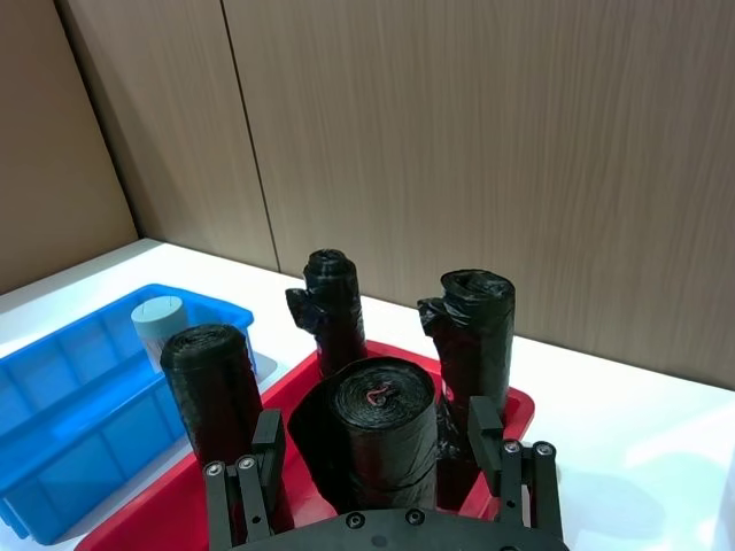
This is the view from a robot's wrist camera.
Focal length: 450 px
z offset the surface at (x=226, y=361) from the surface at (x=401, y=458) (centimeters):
5.7
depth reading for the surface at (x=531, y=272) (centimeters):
44.9
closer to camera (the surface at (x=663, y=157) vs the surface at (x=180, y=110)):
surface at (x=663, y=157)
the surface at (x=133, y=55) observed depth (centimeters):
67.9
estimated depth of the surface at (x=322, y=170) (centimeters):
55.9
